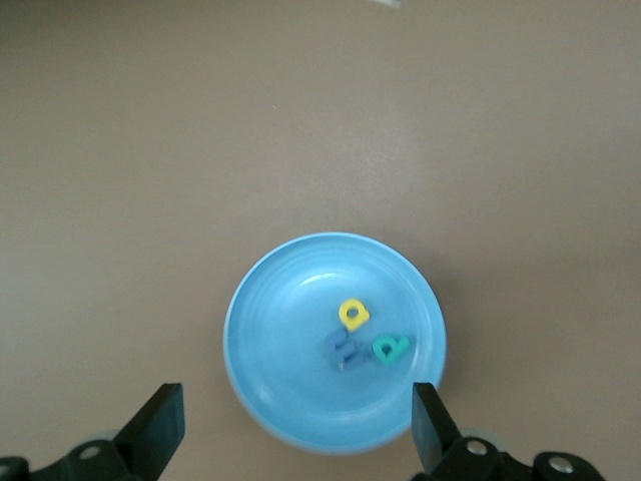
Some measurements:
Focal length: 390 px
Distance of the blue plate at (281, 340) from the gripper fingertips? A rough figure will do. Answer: 21 centimetres
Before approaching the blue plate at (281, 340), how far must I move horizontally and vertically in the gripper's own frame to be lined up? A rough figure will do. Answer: left: 3 centimetres and down: 5 centimetres
